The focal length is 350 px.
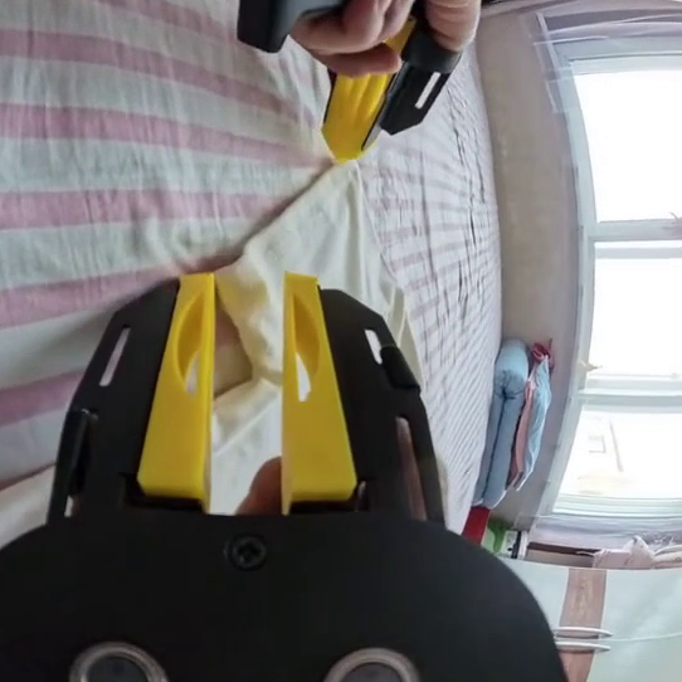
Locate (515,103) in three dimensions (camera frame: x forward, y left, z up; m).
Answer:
(1.570, -1.037, 1.205)

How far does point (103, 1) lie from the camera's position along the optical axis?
0.098 metres

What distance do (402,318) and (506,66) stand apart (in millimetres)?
2002

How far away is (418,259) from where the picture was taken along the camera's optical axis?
0.560 m

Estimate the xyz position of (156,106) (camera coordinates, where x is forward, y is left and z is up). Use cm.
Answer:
(14.5, 9.6, 12.7)

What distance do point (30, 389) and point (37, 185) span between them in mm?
91

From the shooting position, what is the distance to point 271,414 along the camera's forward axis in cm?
23.3

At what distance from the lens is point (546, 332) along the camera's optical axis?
1869 mm

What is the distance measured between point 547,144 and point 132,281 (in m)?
2.134

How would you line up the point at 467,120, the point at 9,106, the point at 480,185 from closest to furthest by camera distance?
the point at 9,106 < the point at 467,120 < the point at 480,185

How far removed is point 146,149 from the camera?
14.5 centimetres

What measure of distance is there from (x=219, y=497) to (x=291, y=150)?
10.41 inches

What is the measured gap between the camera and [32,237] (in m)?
0.105

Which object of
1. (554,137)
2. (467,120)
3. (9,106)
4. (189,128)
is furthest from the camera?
(554,137)

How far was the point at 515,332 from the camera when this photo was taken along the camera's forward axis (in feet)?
6.375

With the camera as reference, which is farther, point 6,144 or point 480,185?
point 480,185

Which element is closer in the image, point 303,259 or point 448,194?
point 303,259

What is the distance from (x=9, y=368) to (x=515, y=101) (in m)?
2.244

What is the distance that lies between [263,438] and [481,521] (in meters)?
2.564

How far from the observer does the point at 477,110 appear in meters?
1.212

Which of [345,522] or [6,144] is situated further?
[6,144]

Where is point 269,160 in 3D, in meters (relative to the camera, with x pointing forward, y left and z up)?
(0.236, 0.049, 0.134)

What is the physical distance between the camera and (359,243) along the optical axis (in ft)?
1.176
